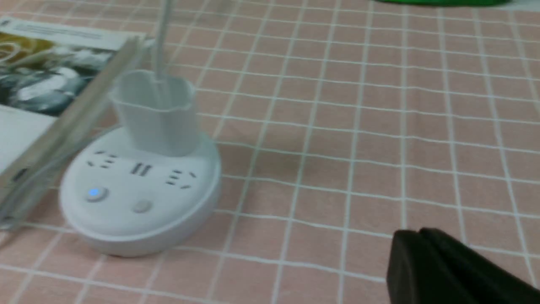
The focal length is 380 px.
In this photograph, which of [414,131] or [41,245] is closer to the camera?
[41,245]

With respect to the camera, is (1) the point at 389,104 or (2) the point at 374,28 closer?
(1) the point at 389,104

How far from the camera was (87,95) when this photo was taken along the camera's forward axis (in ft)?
1.243

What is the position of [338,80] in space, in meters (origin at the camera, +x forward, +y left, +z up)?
(0.442, -0.079, 0.088)

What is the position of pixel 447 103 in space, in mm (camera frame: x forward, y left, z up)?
(417, -192, 57)

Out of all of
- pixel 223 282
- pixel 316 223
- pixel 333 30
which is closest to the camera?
pixel 223 282

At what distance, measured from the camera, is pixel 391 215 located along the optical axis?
1.073 ft

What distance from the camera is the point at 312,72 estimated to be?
0.452m

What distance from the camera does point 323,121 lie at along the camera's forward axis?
1.313 feet

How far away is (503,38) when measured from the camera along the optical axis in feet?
1.607

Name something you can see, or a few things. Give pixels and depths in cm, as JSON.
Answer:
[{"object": "round blue button", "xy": [93, 193], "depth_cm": 30.4}]

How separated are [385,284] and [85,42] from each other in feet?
1.275

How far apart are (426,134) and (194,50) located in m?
0.291

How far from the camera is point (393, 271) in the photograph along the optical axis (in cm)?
11.8

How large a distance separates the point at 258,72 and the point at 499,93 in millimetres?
271

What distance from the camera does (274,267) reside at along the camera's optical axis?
11.64 inches

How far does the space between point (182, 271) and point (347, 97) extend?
0.253 meters

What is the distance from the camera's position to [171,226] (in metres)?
0.292
